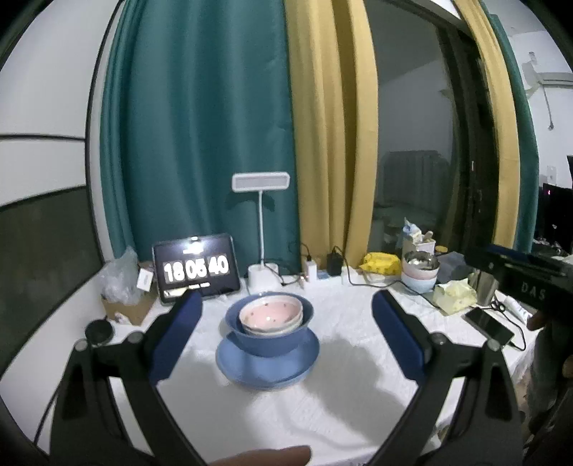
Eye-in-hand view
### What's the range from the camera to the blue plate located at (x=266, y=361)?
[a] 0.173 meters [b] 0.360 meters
[b]

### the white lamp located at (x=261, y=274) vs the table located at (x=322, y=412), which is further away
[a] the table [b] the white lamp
[b]

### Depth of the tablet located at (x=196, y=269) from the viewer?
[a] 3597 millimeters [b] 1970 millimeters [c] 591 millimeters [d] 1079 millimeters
[c]

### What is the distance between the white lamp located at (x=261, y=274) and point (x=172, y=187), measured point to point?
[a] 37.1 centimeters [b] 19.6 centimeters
[a]

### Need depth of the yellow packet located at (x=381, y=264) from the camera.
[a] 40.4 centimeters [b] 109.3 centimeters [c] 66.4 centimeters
[c]

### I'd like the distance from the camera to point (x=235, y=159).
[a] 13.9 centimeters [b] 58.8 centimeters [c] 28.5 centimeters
[b]

